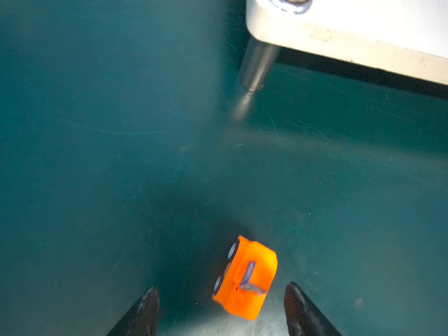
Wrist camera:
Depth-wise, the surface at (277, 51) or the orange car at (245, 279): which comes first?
The orange car at (245, 279)
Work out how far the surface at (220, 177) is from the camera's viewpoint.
14.5 centimetres
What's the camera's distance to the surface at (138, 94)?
15.2 centimetres
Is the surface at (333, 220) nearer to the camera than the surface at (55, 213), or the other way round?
The surface at (55, 213)
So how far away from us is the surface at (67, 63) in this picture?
14.8 centimetres
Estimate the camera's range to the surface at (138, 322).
6.6 centimetres
